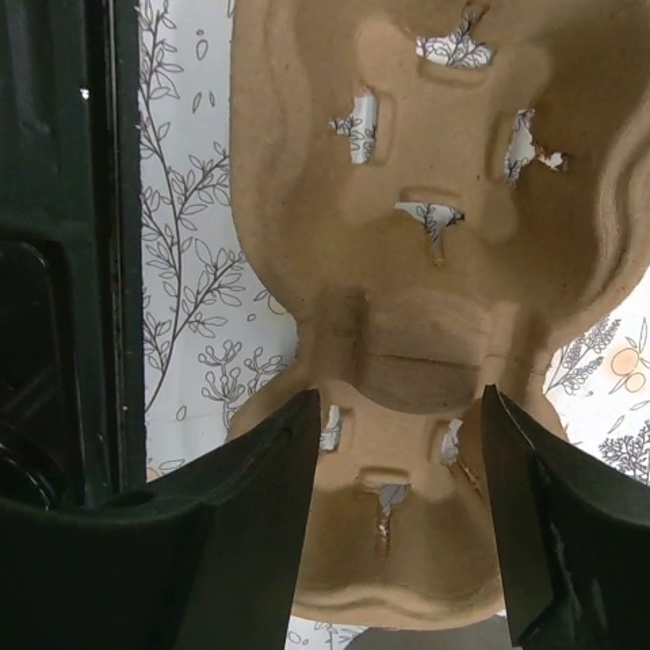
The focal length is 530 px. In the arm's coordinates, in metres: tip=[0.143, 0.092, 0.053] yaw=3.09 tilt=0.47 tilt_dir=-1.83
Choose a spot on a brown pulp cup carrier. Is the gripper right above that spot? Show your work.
Brown pulp cup carrier: pixel (406, 335)
Going straight down, the gripper lands at: (400, 399)
Offset right in the picture ≈ 0.002 m
Offset up in the picture ≈ 0.022 m
Picture right, in the arm's axes = (cos(yaw), sin(yaw)) = (cos(3.09), sin(3.09)) = (-0.999, 0.052)
Picture up, in the arm's axes = (-sin(yaw), cos(yaw)) = (-0.052, -0.999)
Move = offset right × picture right + offset up × picture up = 0.002 × (-0.999, 0.052) + 0.022 × (-0.052, -0.999) = (-0.003, -0.022) m
Target = tip + move = (0.143, 0.092) + (-0.003, -0.022) = (0.140, 0.070) m
Length of the move = √((-0.003)² + (-0.022)²) = 0.022 m
Lined up (within 0.02 m)? 0.022 ≥ 0.02, so no
